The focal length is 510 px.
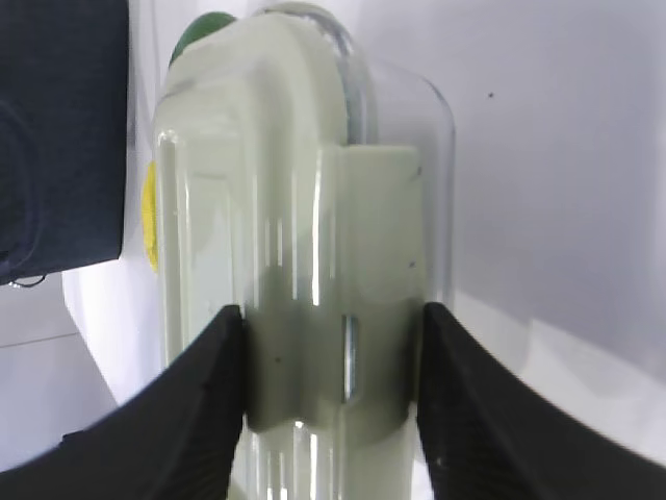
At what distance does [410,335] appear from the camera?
0.337 ft

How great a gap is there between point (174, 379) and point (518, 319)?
0.084 m

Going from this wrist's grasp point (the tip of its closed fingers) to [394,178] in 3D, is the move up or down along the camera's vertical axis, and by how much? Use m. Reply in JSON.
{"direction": "up", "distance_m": 0.035}

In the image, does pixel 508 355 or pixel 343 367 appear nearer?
pixel 343 367

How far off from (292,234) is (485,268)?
6.1cm

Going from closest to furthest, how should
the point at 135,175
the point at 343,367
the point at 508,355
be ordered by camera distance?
the point at 343,367 → the point at 508,355 → the point at 135,175

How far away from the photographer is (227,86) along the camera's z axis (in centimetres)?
10.5

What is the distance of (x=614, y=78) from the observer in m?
0.102

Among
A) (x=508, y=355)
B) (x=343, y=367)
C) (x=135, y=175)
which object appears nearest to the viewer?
(x=343, y=367)

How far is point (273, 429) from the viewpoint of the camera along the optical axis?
0.338 ft

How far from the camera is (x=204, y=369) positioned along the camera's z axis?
0.286 ft

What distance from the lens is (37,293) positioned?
127.3cm

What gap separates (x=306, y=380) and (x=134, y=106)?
357 millimetres

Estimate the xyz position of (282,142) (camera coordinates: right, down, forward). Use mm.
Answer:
(-10, -17, 96)

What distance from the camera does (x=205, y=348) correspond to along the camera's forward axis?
0.310ft

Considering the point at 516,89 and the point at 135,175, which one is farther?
the point at 135,175

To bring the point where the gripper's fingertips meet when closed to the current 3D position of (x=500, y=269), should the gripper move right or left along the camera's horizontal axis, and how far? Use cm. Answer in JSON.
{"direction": "right", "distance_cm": 4.3}

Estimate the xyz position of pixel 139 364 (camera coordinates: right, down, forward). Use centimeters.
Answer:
(-16.7, 11.3, 43.9)

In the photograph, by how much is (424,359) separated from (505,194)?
0.157ft

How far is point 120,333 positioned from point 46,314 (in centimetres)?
96.7

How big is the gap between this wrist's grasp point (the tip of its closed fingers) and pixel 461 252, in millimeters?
45

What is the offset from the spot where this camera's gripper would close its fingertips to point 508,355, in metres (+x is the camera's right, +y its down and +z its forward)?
(0.045, 0.006, 0.010)

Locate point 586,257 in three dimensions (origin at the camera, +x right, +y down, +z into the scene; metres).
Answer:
(0.054, 0.006, 0.111)

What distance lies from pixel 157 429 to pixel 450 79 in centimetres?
11.0

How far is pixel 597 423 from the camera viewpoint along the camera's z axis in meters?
0.114

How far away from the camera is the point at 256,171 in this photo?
9.7cm
